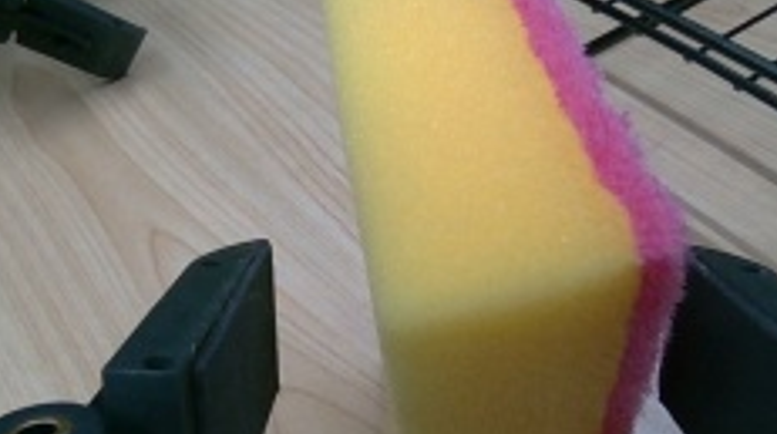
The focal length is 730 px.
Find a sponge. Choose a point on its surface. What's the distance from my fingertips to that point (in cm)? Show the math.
Where the fingertips would meet: pixel (469, 328), depth: about 11.2 cm
Sponge: pixel (519, 220), depth: about 6.9 cm
Forward = object depth - fingertip depth = 6.9 - 11.2 = -4.3 cm
Right of the fingertips: about 0.1 cm
Down from the fingertips: about -1.3 cm
Total distance = sqrt(forward^2 + right^2 + down^2) = sqrt((-4.3)^2 + 0.1^2 + (-1.3)^2) = 4.5 cm
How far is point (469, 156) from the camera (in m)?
0.076
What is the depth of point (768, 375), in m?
0.081
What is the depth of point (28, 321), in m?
0.208
